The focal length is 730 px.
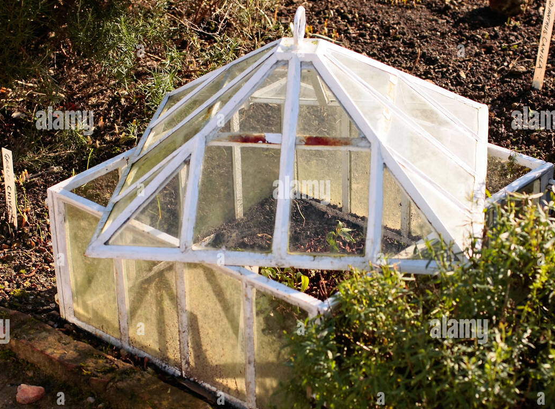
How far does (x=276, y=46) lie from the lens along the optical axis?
12.9 feet

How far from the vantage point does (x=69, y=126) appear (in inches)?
238

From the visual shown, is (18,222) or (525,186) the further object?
(18,222)

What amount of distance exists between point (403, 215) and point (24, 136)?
12.2 ft

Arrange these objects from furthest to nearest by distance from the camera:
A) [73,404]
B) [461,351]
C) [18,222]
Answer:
[18,222]
[73,404]
[461,351]

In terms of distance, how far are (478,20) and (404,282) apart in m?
4.58

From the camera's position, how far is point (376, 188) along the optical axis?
349 centimetres

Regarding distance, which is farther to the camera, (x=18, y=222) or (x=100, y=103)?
(x=100, y=103)

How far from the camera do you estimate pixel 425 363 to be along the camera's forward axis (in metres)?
2.88

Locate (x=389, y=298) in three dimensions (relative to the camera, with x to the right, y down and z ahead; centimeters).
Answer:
(47, 39, 305)

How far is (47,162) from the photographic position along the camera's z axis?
5.93 metres

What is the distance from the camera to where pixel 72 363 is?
4199 mm

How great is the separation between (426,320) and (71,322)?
96.9 inches

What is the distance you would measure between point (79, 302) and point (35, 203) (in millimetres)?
1363

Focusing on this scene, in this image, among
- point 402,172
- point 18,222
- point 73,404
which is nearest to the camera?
point 402,172

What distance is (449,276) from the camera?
3.10m

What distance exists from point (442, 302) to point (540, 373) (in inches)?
20.7

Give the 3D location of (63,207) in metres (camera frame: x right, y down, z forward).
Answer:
(-1.24, 0.02, 4.30)

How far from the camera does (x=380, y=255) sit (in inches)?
129

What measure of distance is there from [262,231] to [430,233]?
0.81 metres

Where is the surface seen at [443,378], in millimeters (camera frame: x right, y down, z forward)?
(655, 685, 2867)

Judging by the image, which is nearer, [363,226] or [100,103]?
[363,226]

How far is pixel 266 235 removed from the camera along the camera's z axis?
3.55 meters
